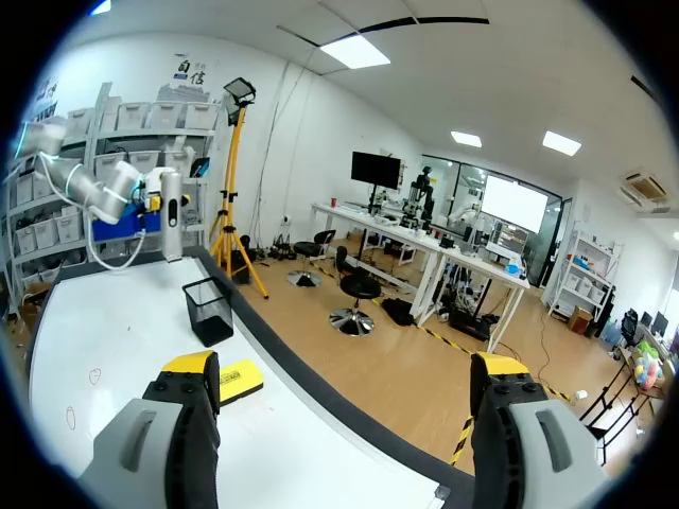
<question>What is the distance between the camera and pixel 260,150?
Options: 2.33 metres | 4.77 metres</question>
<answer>2.33 metres</answer>
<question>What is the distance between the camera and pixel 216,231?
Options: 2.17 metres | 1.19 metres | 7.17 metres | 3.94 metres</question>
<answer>2.17 metres</answer>
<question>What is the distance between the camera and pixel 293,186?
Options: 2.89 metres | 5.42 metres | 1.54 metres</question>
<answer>2.89 metres</answer>
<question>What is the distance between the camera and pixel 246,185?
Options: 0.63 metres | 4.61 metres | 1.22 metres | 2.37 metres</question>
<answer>2.37 metres</answer>
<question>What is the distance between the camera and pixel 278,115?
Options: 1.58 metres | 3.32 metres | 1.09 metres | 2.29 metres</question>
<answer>2.29 metres</answer>
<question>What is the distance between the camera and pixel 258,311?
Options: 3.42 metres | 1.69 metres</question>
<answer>1.69 metres</answer>
